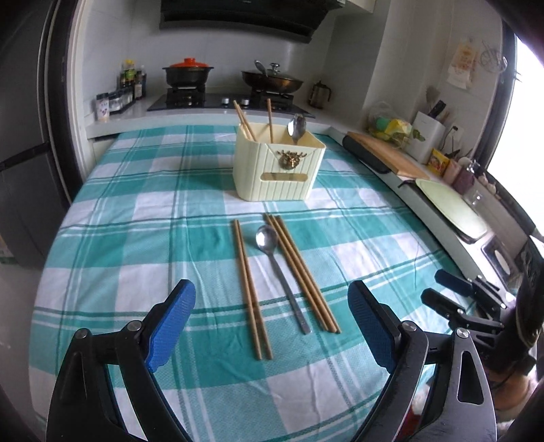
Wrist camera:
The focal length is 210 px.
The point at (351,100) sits 951 mm from the camera.
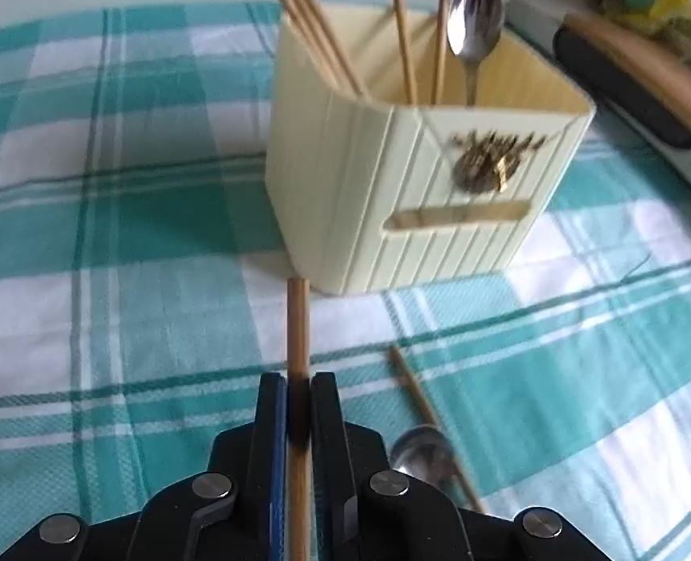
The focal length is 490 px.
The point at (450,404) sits 252 mm from the camera.
